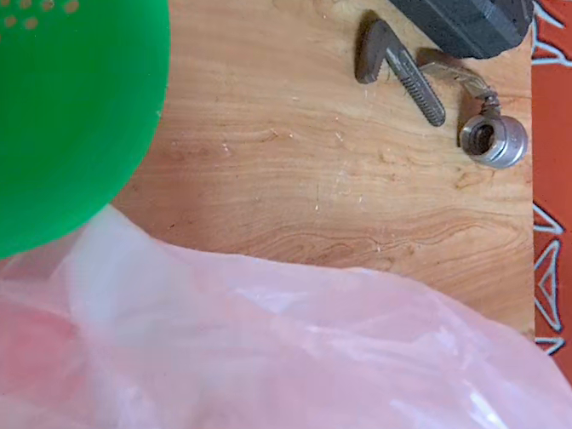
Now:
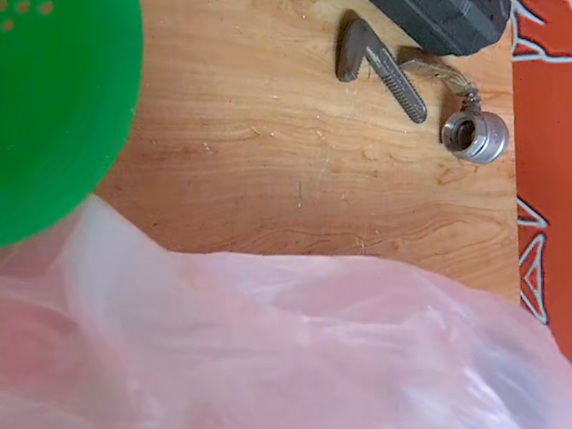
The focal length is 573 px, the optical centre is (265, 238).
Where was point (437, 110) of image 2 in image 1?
[456, 113]
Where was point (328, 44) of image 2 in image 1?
[348, 45]
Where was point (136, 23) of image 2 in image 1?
[163, 23]
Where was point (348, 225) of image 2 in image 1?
[365, 229]
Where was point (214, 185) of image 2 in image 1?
[231, 187]
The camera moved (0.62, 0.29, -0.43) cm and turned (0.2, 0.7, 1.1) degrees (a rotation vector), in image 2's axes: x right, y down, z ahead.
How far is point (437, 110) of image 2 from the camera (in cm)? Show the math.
In image 1: (456, 113)
Lens distortion: small, but non-square pixels can throw off triangulation
Depth by eye ≈ 53.9 cm
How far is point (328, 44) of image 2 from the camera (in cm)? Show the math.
In image 1: (348, 45)
Lens distortion: small, but non-square pixels can throw off triangulation
Depth by eye ≈ 42.6 cm
